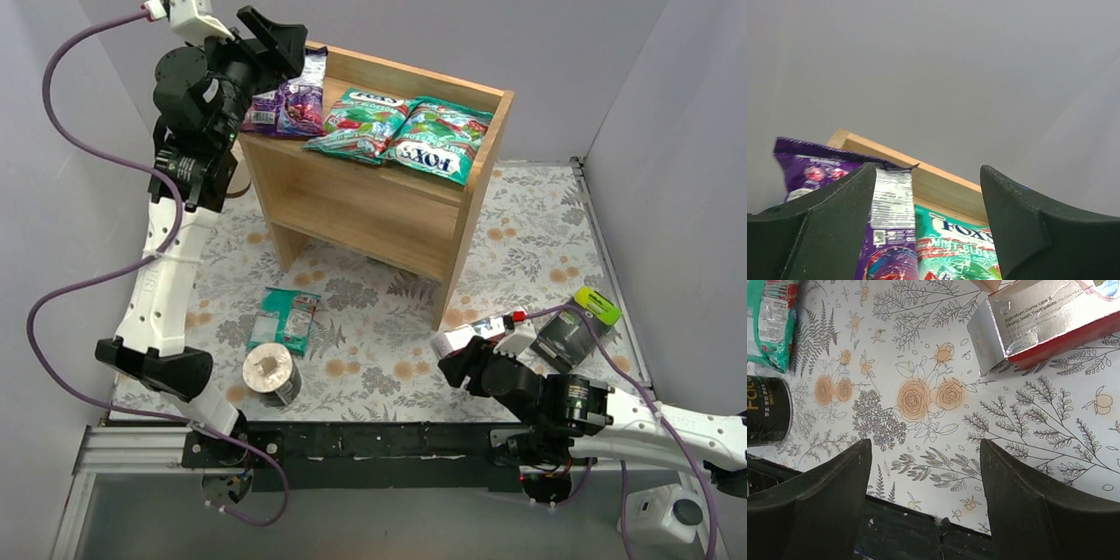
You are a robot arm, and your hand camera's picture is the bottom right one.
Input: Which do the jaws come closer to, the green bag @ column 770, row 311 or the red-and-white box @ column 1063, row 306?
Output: The red-and-white box.
